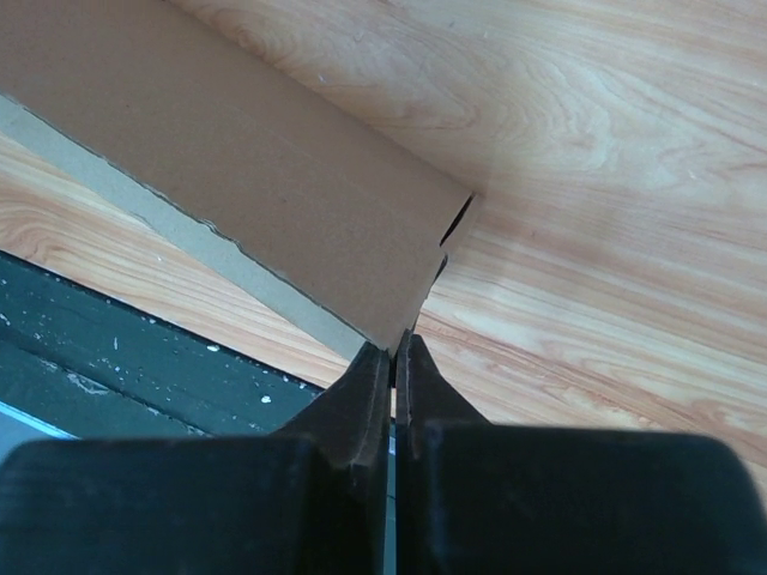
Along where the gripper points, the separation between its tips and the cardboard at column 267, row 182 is 2 inches.
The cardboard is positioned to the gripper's left.
